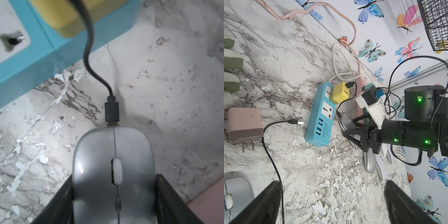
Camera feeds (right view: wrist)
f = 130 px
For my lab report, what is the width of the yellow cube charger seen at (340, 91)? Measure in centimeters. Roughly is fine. Something like 5 cm.
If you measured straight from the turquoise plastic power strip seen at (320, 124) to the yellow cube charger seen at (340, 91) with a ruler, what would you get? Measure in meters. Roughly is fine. It's about 0.09 m.
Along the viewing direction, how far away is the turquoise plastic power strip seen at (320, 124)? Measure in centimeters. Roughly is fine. Its depth is about 28 cm.
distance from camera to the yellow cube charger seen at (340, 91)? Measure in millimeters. I'd estimate 302 mm.
